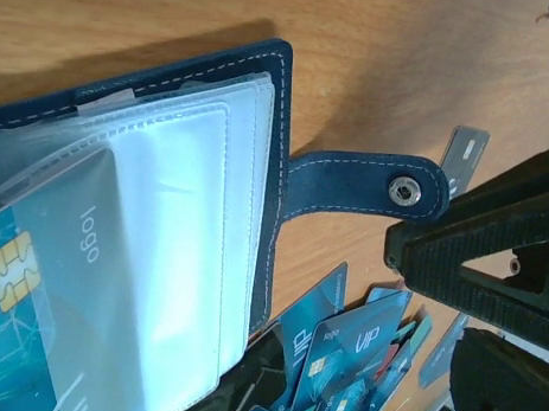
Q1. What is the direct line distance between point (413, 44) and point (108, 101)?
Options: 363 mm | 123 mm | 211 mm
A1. 123 mm

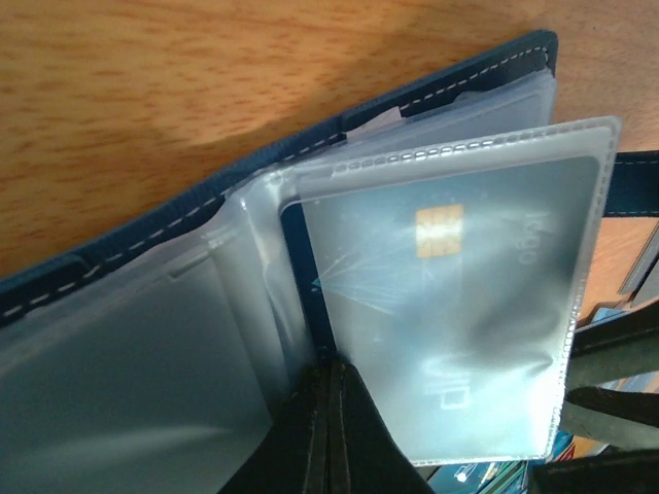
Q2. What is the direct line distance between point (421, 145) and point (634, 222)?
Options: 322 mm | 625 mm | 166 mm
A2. 166 mm

